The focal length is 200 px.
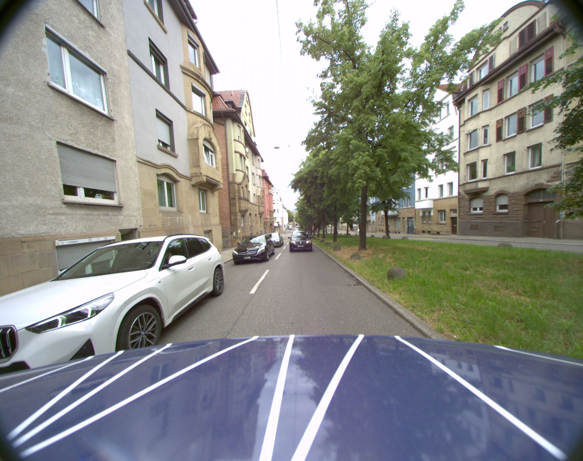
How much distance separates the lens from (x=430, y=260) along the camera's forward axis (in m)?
7.78

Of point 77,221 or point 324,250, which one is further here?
point 324,250

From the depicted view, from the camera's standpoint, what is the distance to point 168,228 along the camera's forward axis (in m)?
10.5

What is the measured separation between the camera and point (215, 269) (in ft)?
16.8

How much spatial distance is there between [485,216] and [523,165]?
17.2ft

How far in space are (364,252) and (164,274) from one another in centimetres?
960

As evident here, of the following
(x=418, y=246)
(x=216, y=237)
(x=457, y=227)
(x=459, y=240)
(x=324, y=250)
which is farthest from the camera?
(x=457, y=227)

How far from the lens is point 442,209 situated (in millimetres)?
25860

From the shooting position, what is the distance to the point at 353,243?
16.1 metres

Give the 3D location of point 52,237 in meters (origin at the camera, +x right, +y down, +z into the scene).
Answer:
(-6.50, 0.13, 5.55)

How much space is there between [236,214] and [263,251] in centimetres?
1320

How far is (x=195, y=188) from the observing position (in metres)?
13.6

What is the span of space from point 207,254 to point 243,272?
3.68m

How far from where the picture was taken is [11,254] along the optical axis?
15.4 feet

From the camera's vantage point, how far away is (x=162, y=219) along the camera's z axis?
10.1 metres

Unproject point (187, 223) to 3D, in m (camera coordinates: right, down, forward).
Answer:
(-6.32, -0.55, 12.32)

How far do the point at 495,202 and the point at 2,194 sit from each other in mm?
29182

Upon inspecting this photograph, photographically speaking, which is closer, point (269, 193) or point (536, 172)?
point (536, 172)

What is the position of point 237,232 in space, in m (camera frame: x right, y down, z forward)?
(-6.00, -0.08, 22.47)

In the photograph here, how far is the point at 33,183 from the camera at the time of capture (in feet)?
17.0

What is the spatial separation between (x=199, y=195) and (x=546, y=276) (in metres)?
16.4

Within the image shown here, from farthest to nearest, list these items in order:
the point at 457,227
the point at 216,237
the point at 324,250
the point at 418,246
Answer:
1. the point at 457,227
2. the point at 216,237
3. the point at 324,250
4. the point at 418,246

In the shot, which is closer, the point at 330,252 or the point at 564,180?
the point at 564,180
